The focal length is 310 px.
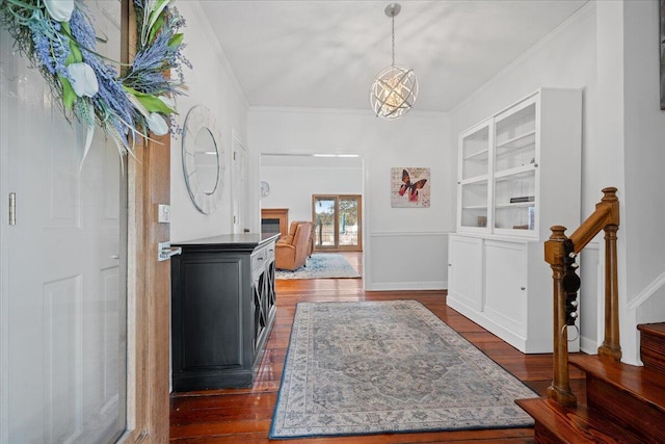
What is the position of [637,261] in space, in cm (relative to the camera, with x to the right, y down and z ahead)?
(144, 19, 145)

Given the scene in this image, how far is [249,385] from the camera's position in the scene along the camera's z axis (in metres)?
2.02

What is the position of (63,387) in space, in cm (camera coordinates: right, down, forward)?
(-78, 48, 90)

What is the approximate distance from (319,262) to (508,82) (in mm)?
5318

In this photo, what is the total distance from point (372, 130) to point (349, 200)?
5620 millimetres

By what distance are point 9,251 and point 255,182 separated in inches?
157

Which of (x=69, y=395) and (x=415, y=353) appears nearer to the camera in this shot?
(x=69, y=395)

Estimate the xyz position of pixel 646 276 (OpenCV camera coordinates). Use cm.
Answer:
(148, 25, 145)

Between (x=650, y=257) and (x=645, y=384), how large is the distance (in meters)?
0.59

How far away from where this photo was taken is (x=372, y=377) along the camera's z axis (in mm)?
2078

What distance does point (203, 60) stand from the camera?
2627mm

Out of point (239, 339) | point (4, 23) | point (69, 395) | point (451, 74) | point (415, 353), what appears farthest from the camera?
point (451, 74)

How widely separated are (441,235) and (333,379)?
3.40 meters

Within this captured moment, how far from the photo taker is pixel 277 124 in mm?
4691

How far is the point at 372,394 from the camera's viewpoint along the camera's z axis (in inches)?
74.2

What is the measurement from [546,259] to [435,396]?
1038 millimetres

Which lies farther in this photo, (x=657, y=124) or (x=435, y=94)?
(x=435, y=94)

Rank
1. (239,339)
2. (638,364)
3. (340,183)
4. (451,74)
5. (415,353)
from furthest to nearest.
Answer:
(340,183), (451,74), (415,353), (239,339), (638,364)

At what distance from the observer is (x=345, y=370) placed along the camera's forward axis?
86.0 inches

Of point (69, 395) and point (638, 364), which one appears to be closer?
point (69, 395)

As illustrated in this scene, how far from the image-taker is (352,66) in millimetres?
3439

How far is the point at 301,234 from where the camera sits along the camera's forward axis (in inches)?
255

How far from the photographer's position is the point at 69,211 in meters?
0.91
